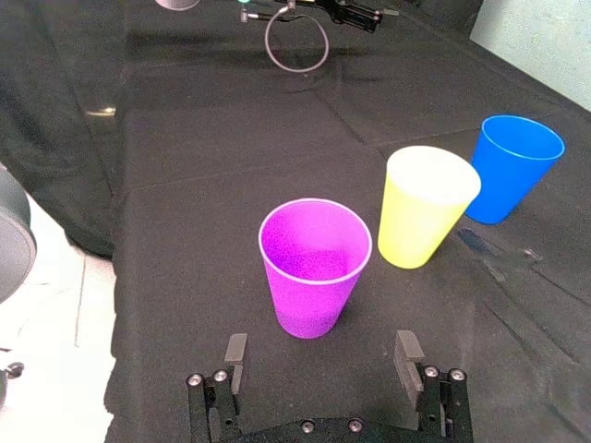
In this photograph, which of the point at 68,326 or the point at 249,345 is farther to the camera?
the point at 68,326

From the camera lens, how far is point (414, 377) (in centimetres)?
15.2

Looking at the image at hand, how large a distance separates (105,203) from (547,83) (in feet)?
4.023

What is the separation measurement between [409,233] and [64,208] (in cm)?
114.3

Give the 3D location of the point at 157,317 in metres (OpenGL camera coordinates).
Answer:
(-0.100, -0.064, -0.256)

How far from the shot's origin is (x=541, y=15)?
2.650 ft

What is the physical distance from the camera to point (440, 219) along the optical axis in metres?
0.241

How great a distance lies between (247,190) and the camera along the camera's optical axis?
0.351 m

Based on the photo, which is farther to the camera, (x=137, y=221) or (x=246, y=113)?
(x=246, y=113)

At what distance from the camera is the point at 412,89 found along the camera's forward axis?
1.696 feet

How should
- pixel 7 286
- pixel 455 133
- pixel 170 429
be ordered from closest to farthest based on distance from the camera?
pixel 170 429 → pixel 7 286 → pixel 455 133

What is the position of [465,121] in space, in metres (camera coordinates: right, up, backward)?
(0.214, 0.136, -0.464)

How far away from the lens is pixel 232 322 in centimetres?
25.7

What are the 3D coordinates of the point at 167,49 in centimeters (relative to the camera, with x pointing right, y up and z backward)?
(-20.4, 27.7, -56.1)

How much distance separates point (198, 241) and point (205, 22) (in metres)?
0.520

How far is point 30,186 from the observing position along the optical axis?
1015 mm

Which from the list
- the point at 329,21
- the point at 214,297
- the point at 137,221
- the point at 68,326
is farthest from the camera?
the point at 68,326

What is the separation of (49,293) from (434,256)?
110.3 centimetres

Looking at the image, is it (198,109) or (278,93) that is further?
(278,93)

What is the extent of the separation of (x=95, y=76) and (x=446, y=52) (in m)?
0.790

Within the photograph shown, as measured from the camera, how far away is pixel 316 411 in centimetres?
22.0

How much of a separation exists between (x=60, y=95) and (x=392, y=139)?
86.0 cm

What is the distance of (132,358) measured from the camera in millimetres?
237
